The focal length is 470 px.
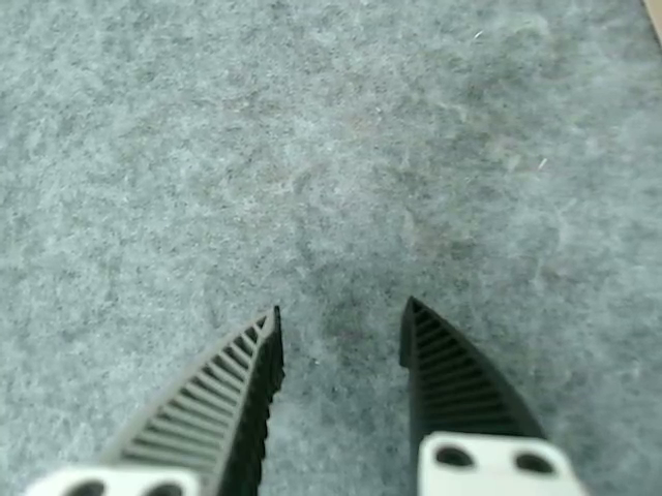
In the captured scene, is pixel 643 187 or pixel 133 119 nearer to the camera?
pixel 643 187

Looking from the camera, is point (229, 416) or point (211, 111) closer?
point (229, 416)

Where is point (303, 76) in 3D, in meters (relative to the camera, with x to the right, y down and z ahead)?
(-0.009, -0.057, 0.154)

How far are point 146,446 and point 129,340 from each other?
0.234 feet

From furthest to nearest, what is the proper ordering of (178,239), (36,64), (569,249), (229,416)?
(36,64) → (178,239) → (569,249) → (229,416)

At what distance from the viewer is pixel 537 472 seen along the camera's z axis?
72 millimetres

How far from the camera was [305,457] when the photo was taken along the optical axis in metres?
0.127

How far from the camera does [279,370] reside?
0.392ft

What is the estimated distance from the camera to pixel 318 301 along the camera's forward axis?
0.136 meters

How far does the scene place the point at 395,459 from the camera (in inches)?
4.83

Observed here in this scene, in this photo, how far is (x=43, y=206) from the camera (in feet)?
0.528

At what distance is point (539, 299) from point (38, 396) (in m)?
0.151

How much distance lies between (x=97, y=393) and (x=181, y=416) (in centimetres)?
7.1

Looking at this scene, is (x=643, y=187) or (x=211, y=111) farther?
(x=211, y=111)

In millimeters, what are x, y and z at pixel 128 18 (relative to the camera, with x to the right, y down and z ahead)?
(-74, -86, 173)

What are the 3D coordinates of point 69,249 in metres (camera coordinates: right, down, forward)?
(-0.086, 0.000, 0.156)

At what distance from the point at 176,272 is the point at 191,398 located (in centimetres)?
6.3

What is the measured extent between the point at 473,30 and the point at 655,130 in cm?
6.0

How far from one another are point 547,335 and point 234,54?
0.435ft

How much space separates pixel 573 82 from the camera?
0.137 meters

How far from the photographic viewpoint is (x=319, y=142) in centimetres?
14.8

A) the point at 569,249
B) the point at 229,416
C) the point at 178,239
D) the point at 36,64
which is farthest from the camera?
the point at 36,64

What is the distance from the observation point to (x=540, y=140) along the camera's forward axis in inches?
5.33
